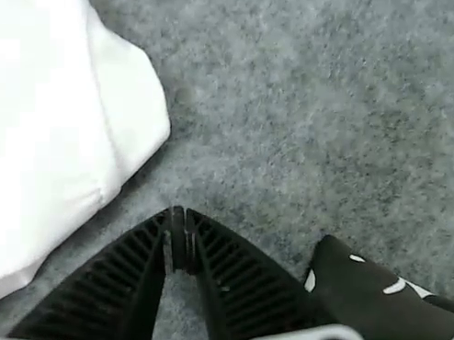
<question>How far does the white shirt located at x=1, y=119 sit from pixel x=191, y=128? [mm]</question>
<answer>About 64 mm</answer>
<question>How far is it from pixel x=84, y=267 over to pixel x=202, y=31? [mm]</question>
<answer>About 95 mm</answer>
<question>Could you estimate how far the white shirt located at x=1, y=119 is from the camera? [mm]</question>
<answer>About 131 mm</answer>
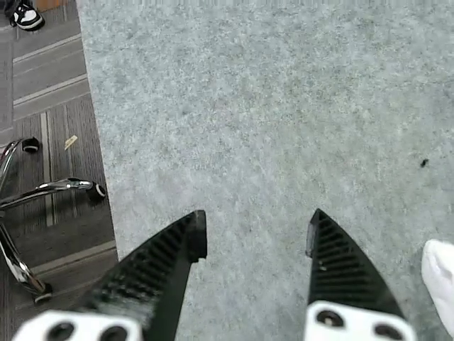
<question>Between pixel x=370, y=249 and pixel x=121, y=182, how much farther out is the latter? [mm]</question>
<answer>About 71 mm</answer>
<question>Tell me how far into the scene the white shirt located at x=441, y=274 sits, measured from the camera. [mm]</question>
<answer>About 173 mm</answer>
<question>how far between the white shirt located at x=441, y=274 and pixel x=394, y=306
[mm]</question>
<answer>About 122 mm</answer>
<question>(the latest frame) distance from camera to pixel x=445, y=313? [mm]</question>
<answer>About 166 mm</answer>
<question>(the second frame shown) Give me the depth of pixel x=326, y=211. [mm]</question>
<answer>About 204 mm</answer>
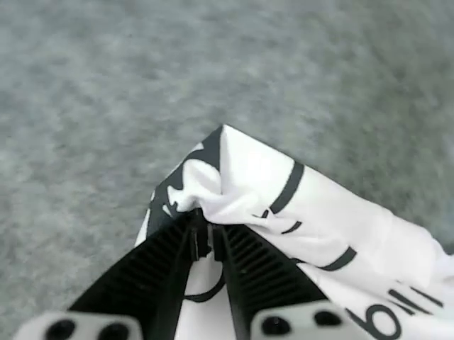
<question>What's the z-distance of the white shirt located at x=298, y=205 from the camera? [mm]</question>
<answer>About 118 mm</answer>
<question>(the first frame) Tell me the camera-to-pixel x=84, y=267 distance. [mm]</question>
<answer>About 103 mm</answer>
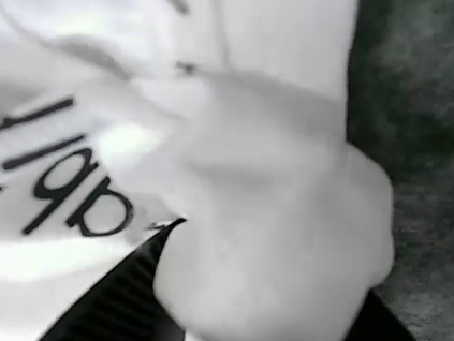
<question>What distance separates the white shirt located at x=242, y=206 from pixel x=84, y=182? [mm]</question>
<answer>About 55 mm</answer>
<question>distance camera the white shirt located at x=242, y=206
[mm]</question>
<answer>About 138 mm</answer>
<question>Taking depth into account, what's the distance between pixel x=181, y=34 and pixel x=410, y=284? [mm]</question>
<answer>About 102 mm</answer>
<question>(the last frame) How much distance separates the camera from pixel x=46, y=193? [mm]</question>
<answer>About 165 mm</answer>
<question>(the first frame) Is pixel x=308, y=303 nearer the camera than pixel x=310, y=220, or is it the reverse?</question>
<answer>Pixel x=308, y=303</answer>
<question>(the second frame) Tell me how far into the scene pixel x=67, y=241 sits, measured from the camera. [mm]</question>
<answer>About 1082 mm</answer>
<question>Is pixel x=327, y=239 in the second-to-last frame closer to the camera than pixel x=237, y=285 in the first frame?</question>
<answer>No</answer>
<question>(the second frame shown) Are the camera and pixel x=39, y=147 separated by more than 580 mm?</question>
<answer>Yes</answer>
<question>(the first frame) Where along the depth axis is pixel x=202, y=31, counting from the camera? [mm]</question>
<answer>About 154 mm</answer>
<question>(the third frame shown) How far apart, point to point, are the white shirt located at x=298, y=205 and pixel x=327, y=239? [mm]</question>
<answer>About 18 mm</answer>
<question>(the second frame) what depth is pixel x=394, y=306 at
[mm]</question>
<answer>About 80 mm</answer>
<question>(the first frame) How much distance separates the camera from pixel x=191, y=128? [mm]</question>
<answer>About 155 mm</answer>
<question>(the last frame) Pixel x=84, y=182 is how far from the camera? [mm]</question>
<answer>About 160 mm</answer>
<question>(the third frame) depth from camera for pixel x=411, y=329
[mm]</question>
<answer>About 126 mm</answer>
